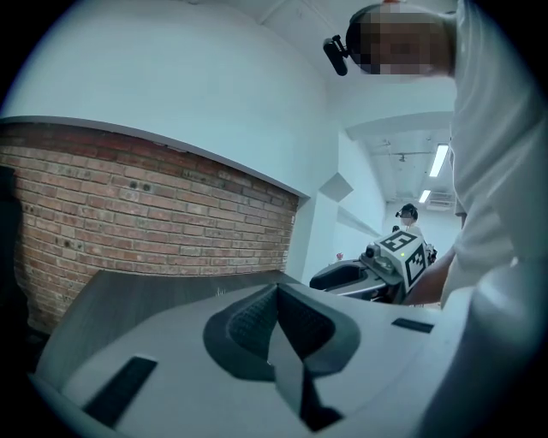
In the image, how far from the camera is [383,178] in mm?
3036

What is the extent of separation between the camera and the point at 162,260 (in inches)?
21.27

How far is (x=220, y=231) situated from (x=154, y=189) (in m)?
0.426

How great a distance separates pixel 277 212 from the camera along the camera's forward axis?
3.327 feet

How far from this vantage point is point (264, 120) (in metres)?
0.692

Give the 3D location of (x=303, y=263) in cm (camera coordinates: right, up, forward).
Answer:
(24.1, -35.5, 100.3)

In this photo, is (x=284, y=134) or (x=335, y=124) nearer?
(x=284, y=134)

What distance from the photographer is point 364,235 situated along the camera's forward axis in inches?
110.58

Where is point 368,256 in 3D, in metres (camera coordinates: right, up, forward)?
(0.179, -0.070, 0.207)

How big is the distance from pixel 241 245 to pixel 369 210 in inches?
108.31

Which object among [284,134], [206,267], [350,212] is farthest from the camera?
[350,212]

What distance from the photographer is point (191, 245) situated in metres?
0.639

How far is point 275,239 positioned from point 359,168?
1.970 metres

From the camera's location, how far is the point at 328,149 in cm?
95.3

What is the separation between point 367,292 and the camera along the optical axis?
149 millimetres

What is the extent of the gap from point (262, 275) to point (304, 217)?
1.868ft

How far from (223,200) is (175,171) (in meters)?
0.306

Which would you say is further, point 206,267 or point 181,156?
point 206,267

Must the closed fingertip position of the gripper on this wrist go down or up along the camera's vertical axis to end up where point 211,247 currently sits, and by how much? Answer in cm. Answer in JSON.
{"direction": "down", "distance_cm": 11.4}

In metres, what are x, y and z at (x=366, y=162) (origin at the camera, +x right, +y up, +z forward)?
(1.902, 1.159, 2.188)

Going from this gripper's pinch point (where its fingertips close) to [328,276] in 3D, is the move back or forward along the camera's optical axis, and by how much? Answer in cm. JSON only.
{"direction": "forward", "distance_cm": 9.9}

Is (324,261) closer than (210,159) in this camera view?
No

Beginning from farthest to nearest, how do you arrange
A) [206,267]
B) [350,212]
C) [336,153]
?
1. [350,212]
2. [336,153]
3. [206,267]

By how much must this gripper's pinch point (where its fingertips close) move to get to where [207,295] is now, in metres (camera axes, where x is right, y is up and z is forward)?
(-0.318, -0.305, 0.407)

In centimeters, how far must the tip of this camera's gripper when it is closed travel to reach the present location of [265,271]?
93.6

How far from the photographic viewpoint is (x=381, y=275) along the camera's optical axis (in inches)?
6.34

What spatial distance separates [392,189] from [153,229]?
217.27 inches
